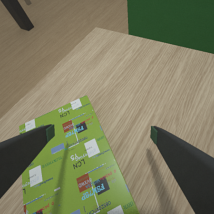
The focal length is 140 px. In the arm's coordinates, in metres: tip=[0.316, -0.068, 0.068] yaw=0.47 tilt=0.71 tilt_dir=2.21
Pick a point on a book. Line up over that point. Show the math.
Book: pixel (74, 167)
Where the gripper would land, going straight down: (111, 146)
Gap right in the image ≈ -0.043 m
Gap up in the image ≈ -0.032 m
Image right, in the arm's axes = (cos(yaw), sin(yaw)) = (cos(0.47), sin(0.47)) = (0.892, 0.453)
Image up, in the arm's axes = (-sin(yaw), cos(yaw)) = (-0.453, 0.892)
Move = gap right * image right + gap up * image up = -0.043 * (0.892, 0.453) + (-0.032) * (-0.453, 0.892) = (-0.024, -0.048) m
Goal = tip + move = (0.316, -0.068) + (-0.024, -0.048) = (0.292, -0.116) m
Length of the move = sqrt((-0.024)^2 + (-0.048)^2) = 0.054 m
Lined up already (within 0.02 m)? 0.054 >= 0.02, so no
